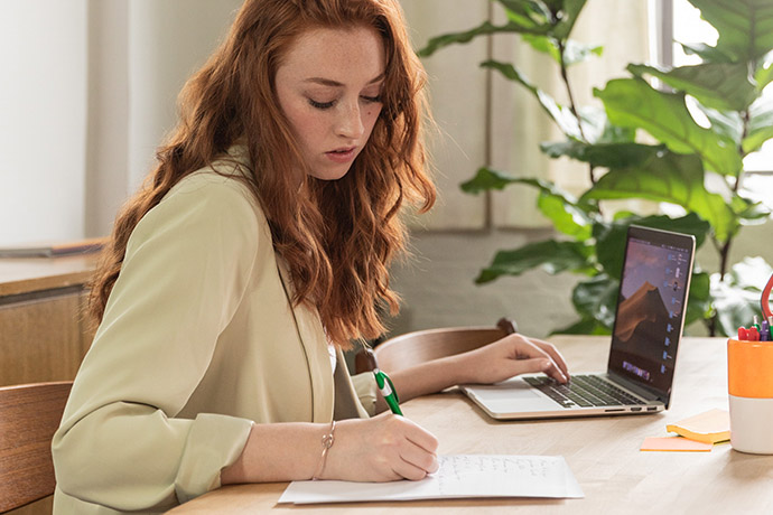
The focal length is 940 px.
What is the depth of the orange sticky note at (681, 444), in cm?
122.5
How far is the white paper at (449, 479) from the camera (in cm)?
102.9
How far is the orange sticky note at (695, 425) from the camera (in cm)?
127.9
